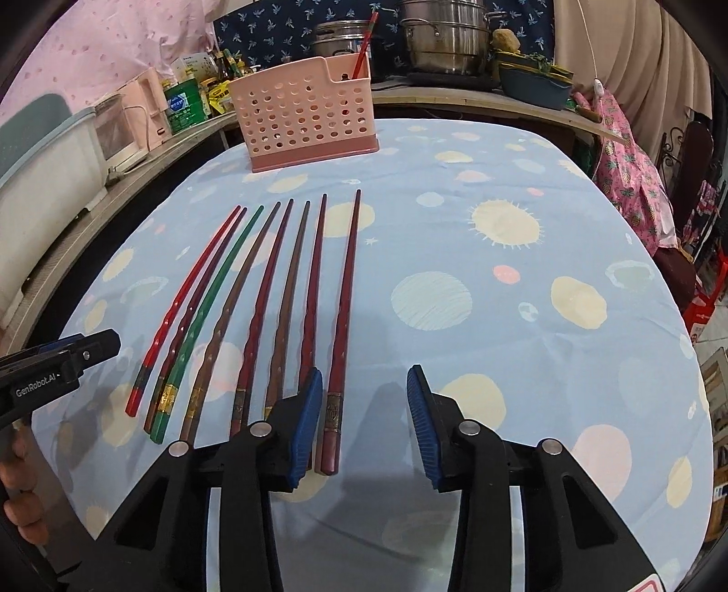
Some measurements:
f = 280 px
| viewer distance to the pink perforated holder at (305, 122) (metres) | 0.302 |
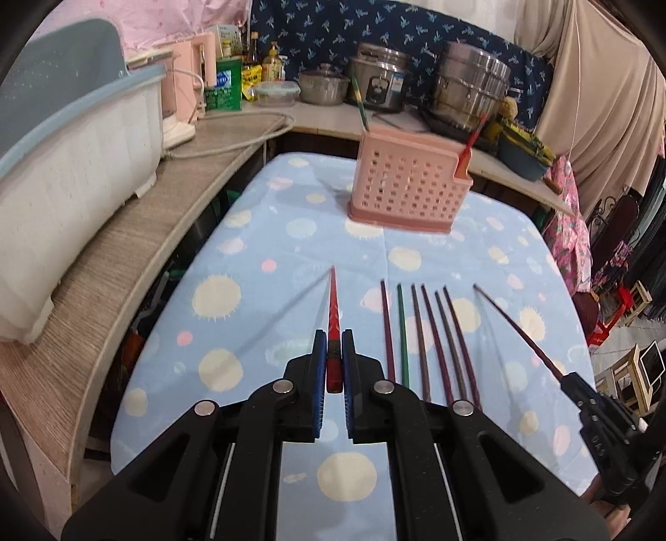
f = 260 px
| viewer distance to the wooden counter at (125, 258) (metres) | 0.219 |
